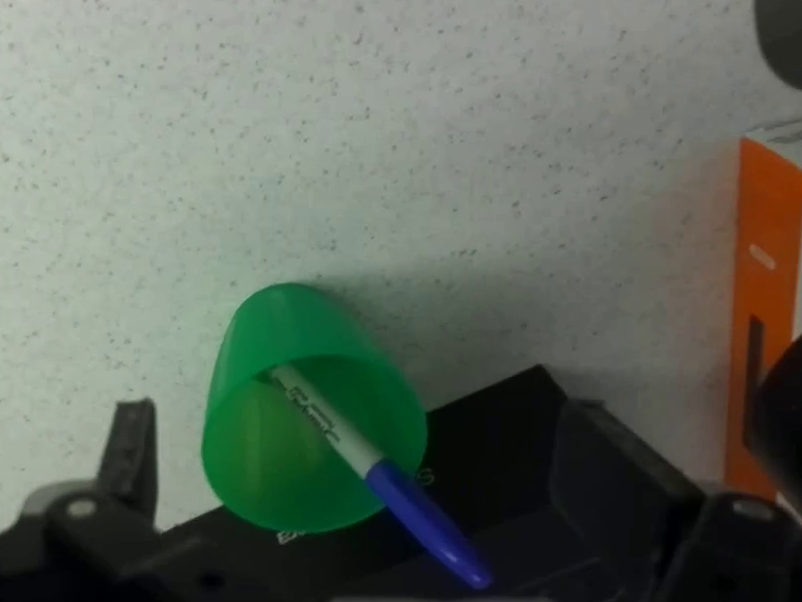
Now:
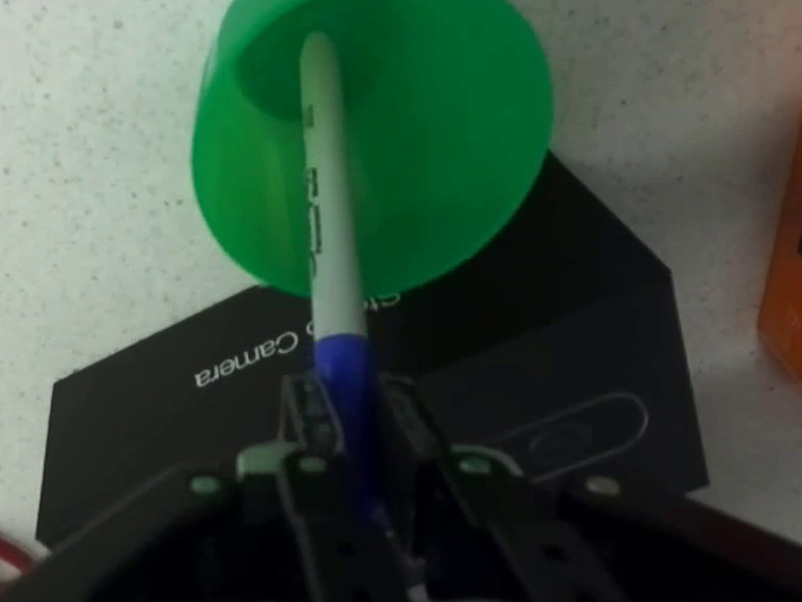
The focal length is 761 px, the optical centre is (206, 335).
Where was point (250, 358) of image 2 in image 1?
hidden
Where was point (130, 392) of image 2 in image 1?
[226, 544]
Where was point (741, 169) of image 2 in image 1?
[691, 378]
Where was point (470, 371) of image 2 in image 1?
[491, 536]
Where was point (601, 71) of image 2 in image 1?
[576, 312]
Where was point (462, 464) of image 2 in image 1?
on the gripper
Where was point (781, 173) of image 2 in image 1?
[723, 381]
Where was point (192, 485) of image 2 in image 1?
on the gripper
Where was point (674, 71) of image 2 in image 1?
[630, 312]
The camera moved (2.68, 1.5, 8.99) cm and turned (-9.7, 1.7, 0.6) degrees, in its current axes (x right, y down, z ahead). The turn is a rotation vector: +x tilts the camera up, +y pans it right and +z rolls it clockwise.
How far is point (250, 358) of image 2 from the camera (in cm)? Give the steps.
Same point in image 1: hidden, so can't triangulate
Depth by eye ≈ 25.4 cm
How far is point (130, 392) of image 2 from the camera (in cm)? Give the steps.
Same point in image 1: (226, 544)
Lens distortion: small
Without the rotation = (226, 544) rotated by (9.7, -1.7, -0.6) degrees = (205, 410)
Parallax in x = 205 - 130 = 75 px
Pixels from centre = 205 - 206 = -1 px
Depth = (focal length * move right - pixels from centre * move ahead) / parallax = (761 * 2.68 - (-1) * 8.99) / 75 = (2039.48 - (-8.99)) / 75 = 2048.47 / 75 = 27.3 cm
